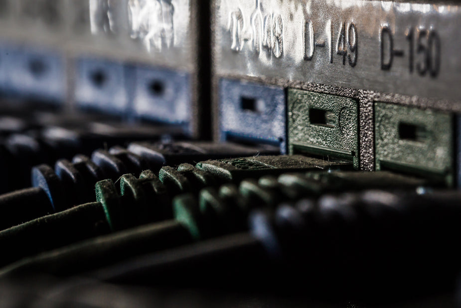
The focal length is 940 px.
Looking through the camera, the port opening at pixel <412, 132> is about 159 millimetres away.
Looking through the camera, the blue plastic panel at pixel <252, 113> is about 208 millimetres away.
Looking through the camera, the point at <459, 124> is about 146 millimetres away.
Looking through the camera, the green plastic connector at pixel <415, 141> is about 157 millimetres away.
